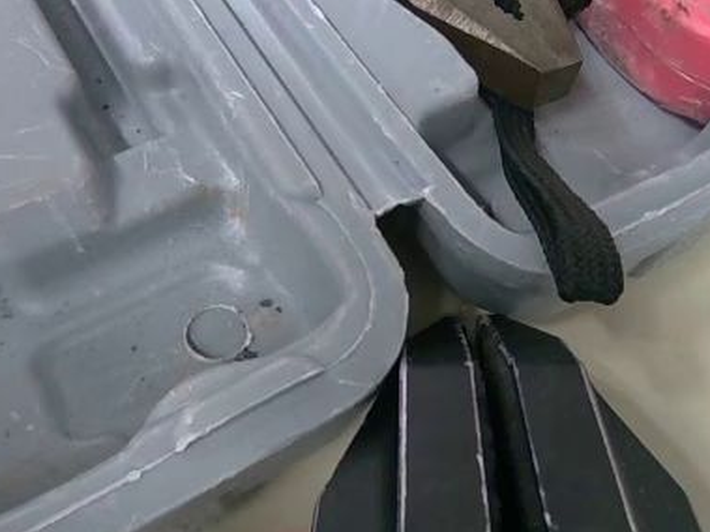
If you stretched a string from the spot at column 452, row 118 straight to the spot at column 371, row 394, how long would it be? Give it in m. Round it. 0.05 m
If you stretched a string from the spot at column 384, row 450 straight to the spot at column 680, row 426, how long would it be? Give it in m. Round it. 0.05 m
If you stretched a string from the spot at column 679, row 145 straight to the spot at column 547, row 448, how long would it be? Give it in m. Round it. 0.07 m
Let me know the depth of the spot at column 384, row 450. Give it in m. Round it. 0.07 m
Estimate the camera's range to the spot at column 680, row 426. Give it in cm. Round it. 10 cm
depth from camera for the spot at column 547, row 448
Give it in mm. 69 mm
